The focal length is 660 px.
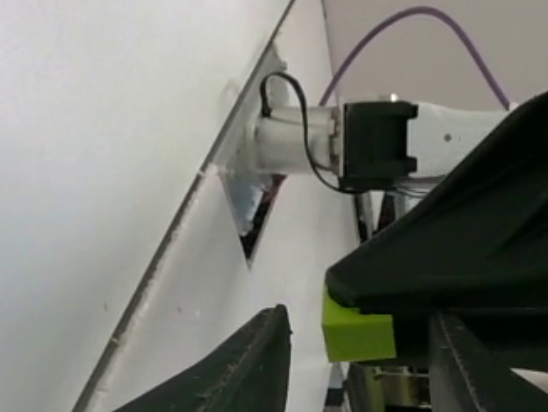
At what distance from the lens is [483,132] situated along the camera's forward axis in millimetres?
549

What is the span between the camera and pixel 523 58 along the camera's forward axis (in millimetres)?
850

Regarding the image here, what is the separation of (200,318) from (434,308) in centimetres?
41.7

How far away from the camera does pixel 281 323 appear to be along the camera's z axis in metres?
0.139

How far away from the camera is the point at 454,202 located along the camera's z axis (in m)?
0.158

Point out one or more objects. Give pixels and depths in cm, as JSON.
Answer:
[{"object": "yellow-green lego", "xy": [357, 330], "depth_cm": 14.2}]

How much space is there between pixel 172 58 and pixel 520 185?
14.87 inches

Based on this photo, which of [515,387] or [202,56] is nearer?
[515,387]

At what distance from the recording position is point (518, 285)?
133mm

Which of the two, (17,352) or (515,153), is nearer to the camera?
(515,153)

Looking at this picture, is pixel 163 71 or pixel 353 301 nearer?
pixel 353 301

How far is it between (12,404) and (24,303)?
0.161 feet

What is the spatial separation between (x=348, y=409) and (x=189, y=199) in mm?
603

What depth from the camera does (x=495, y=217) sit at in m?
0.150

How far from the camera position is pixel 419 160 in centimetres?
57.0

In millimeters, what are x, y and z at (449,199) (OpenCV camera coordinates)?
(43, -2, 159)

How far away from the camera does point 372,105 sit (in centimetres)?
58.2

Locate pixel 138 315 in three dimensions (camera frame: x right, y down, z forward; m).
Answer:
(-0.086, 0.072, 0.446)
